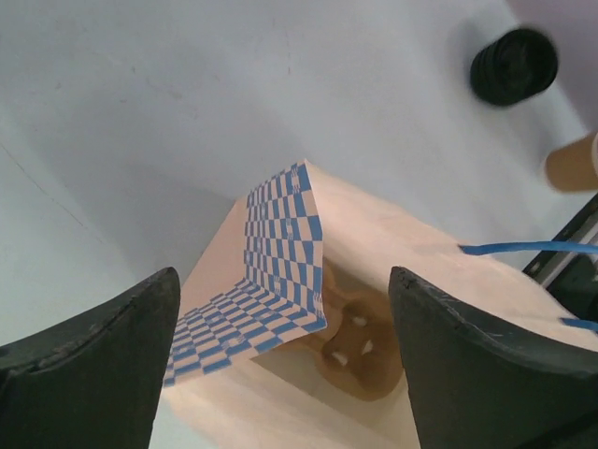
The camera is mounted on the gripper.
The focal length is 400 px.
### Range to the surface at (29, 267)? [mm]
That's 375 millimeters.

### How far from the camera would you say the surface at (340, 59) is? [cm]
Somewhere near 50.6 centimeters.

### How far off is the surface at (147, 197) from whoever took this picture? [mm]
Roughly 416 millimeters from the viewpoint.

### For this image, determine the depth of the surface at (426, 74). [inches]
About 21.5 inches.

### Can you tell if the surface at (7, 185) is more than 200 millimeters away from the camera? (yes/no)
yes

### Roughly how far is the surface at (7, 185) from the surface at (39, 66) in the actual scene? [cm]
It comes to 12.5 centimeters.

